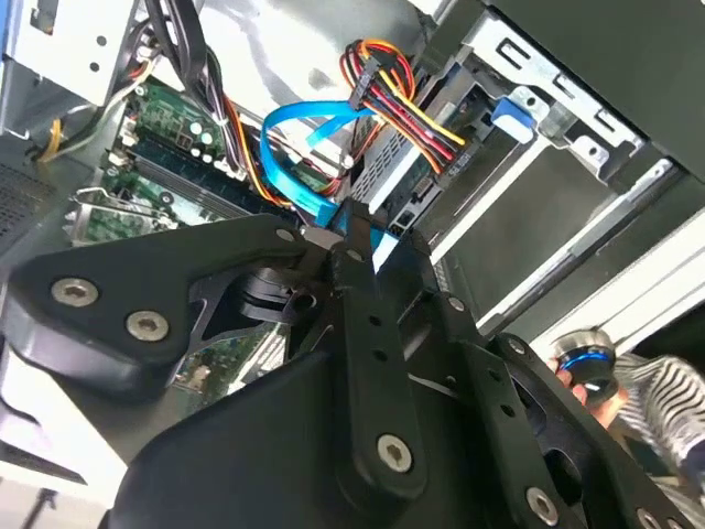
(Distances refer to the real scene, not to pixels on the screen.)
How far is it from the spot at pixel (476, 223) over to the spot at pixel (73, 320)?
About 0.283 m.
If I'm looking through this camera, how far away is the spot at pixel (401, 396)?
About 0.074 m.
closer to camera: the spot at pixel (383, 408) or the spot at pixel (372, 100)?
The spot at pixel (383, 408).
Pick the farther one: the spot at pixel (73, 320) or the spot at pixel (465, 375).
The spot at pixel (465, 375).
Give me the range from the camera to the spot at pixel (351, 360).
About 0.077 m.
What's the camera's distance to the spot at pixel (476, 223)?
About 0.312 m.
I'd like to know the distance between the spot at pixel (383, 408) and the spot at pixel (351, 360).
About 0.010 m.
